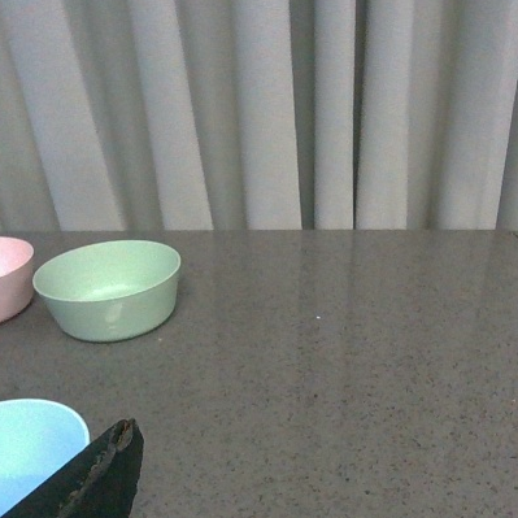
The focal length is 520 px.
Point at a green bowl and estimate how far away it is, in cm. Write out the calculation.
Position in the image: (92, 308)
Edges: (35, 290), (175, 290)
Size in the image = 175 - 35 = 140 px
Real size ≈ 10.9 cm
Distance = focal length × real size / size in the image = 520 × 10.9 / 140 = 40.5 cm
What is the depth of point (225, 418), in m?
0.334
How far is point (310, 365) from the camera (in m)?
0.383
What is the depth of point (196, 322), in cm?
44.0
